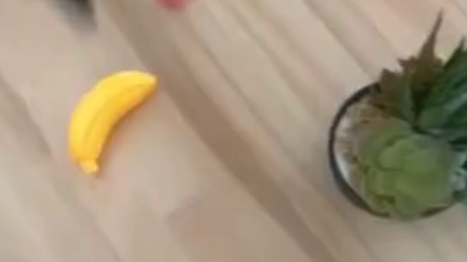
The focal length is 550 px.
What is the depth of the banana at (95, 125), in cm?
45.2
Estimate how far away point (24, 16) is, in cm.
51.0
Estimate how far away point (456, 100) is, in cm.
33.9
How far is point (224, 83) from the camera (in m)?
0.470
